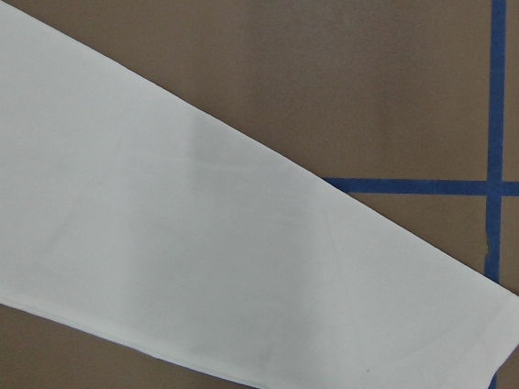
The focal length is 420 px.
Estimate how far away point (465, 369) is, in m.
0.29
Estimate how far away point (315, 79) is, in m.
0.30
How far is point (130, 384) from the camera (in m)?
0.30
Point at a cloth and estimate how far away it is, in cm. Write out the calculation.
Position in the image: (160, 234)
Endpoints: (156, 356), (272, 151)
Apparent size = √((272 - 156)² + (356 - 151)²) = 236 px
True size ≈ 16.5 cm
Distance = focal length · true size / apparent size = 420 · 16.5 / 236 = 29.4 cm
